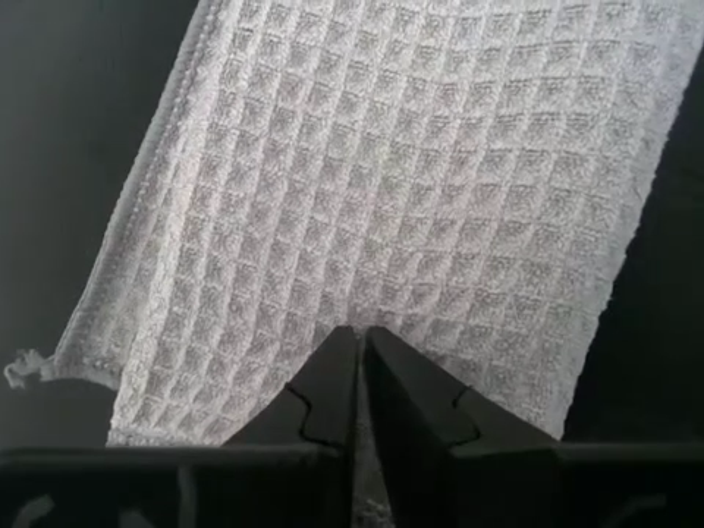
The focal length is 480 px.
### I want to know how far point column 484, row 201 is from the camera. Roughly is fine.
11 centimetres

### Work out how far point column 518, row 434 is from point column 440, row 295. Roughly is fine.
5 centimetres

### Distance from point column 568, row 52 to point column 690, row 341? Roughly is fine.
7 centimetres

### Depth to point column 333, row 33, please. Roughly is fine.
12 centimetres

